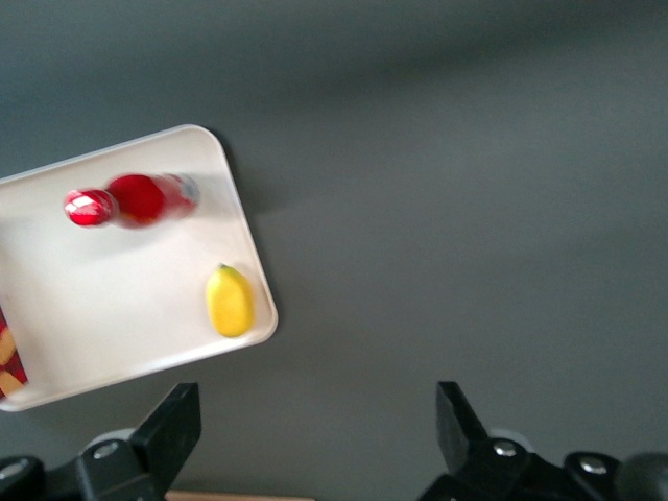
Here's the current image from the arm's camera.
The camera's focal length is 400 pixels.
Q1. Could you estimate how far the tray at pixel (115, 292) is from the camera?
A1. approximately 47.9 centimeters

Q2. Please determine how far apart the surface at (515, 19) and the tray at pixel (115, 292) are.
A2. approximately 56.1 centimeters

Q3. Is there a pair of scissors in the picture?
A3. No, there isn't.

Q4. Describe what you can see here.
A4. A pale tray on a dark grey surface holds a red bottle-like item and a yellow lemon-like fruit, with part of a red patterned item at the left edge and black gripper parts at the bottom.

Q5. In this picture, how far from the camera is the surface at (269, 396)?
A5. approximately 51.3 centimeters

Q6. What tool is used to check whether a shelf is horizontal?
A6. A spirit level.

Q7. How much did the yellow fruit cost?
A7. The photo can't show what the yellow fruit cost, so I can't tell.

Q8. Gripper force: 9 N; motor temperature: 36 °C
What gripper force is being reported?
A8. The gripper force is 9 N.

